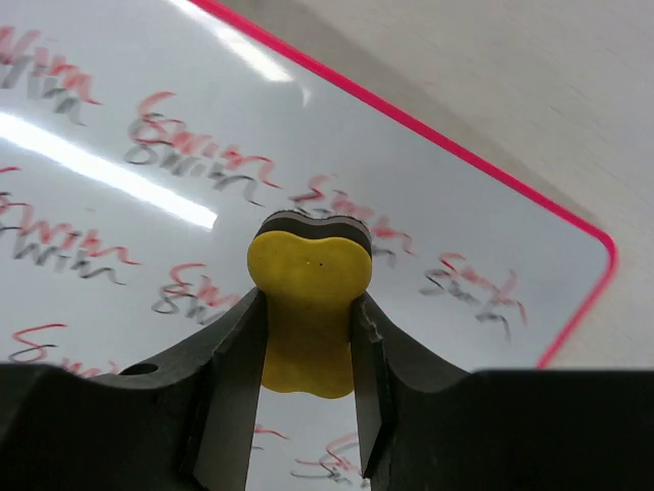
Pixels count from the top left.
Which of the two, the spot at pixel (637, 403) or the spot at pixel (584, 145), is further from the camera? Answer in a sentence.
Comparing the spot at pixel (584, 145) and the spot at pixel (637, 403), the more distant object is the spot at pixel (584, 145).
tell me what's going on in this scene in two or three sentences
a black gripper is holding a yellow eraser with a dark underside over a whiteboard with a pinkish-red edge. the board is covered in rows of messy red and black writing, and bright light reflects off its glossy surface. a pale, plain surface shows beyond the board's edge.
Tell me if the spot at pixel (589, 345) is nearer to the camera than 100 mm. Return a boolean.
False
Can you tell me which is farther away, the board @ (460, 194) or the yellow sponge eraser @ (307, 276)? Answer in a sentence.
For the board @ (460, 194) versus the yellow sponge eraser @ (307, 276), the deeper object is the board.
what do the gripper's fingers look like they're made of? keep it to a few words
black plastic, it seems
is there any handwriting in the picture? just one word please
yes
Determine whether the spot at pixel (620, 255) is positioned at a distance of less than 100 mm from the camera. Return a boolean.
False
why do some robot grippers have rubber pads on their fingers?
rubber adds friction, so things are less likely to slip out of the grip.
